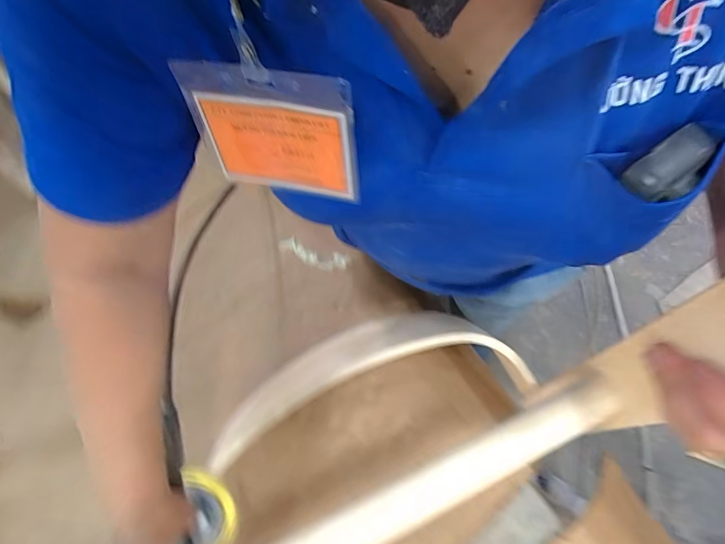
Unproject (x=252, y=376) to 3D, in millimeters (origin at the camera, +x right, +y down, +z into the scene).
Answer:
(-184, 178, 745)

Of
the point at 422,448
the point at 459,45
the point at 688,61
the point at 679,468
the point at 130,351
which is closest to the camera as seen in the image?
the point at 688,61

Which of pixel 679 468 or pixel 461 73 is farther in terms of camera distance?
pixel 679 468

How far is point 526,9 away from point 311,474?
0.661m

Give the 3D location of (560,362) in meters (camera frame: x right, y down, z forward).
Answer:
(0.625, 0.284, 1.294)

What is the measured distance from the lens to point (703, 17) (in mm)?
179

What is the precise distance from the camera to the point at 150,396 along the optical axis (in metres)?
0.425

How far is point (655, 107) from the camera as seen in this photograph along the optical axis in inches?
8.22

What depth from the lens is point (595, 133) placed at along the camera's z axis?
212mm

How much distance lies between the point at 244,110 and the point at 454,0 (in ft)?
0.424

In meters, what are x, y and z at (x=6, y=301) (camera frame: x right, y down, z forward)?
(-0.611, 0.052, 0.794)

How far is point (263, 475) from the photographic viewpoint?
0.673 metres

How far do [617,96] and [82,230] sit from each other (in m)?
0.381

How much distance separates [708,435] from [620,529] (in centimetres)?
59.0

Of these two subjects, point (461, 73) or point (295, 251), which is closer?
point (461, 73)

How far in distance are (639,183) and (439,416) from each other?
533 mm

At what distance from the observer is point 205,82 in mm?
246

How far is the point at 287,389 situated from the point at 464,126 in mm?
468

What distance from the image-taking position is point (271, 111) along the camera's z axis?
25.1cm

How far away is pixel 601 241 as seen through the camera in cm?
25.1

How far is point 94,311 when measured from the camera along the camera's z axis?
36.8cm

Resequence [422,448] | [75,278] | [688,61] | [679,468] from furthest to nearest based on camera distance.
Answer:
[679,468]
[422,448]
[75,278]
[688,61]

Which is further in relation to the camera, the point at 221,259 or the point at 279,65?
the point at 221,259
